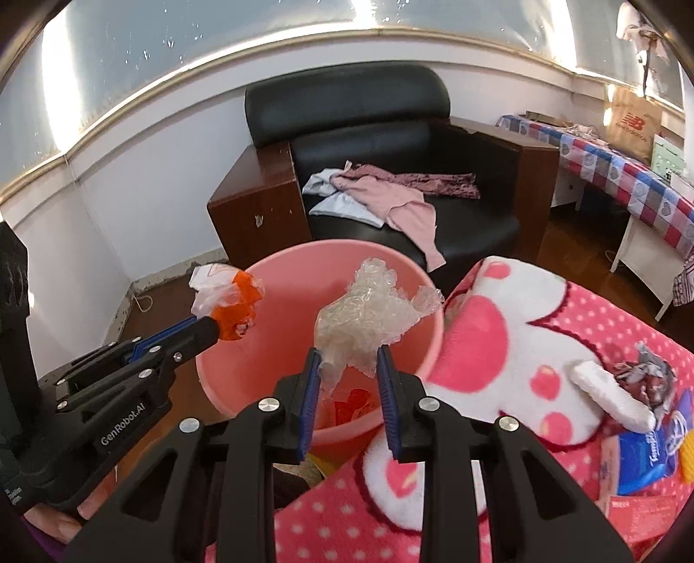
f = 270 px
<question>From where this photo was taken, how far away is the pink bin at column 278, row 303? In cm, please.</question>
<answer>31.5</answer>
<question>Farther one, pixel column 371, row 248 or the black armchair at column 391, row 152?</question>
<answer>black armchair at column 391, row 152</answer>
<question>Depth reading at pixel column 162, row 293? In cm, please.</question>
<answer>121.8</answer>
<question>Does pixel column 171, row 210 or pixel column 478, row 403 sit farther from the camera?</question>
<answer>pixel column 171, row 210</answer>
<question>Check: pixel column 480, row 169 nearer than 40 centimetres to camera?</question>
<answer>no</answer>
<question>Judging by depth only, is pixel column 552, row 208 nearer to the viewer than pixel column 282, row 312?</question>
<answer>no</answer>
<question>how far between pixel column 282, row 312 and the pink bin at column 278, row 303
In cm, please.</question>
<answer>1.3</answer>
